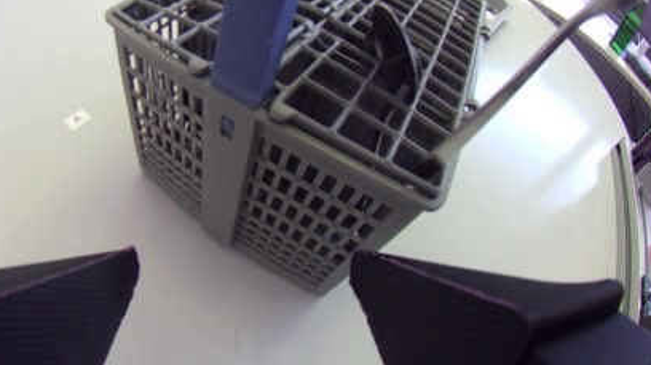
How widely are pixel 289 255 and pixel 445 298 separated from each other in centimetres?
11.4

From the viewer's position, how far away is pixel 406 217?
121mm

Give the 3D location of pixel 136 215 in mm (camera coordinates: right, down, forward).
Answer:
(-111, 21, 194)

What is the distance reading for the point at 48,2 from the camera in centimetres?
27.5

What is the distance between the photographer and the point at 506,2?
22.43 inches

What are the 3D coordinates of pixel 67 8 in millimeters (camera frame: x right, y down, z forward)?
(-262, -186, 276)

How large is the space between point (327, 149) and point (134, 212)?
0.142 m

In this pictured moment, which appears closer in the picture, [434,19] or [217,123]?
[217,123]

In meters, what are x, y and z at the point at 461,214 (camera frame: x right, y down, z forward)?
(0.110, 0.026, 0.276)

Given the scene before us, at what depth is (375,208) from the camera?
124 mm

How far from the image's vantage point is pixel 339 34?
15.0 cm

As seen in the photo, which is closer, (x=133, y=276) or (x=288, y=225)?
(x=133, y=276)

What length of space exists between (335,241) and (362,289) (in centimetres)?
3.8

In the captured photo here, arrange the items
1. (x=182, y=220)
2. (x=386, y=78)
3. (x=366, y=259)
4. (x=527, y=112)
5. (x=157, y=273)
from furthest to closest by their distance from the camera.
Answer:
(x=527, y=112)
(x=182, y=220)
(x=157, y=273)
(x=386, y=78)
(x=366, y=259)

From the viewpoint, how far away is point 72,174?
0.192 metres

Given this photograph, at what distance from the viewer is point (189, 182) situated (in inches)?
6.60

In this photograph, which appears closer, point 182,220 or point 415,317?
point 415,317

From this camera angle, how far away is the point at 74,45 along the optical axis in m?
0.251

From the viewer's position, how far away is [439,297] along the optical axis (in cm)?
6.8

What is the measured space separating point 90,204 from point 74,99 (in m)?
0.098

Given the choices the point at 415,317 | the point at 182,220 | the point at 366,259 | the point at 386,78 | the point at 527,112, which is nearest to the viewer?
the point at 415,317

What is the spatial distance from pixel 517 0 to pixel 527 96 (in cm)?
50.1

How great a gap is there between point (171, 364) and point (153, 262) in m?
0.059
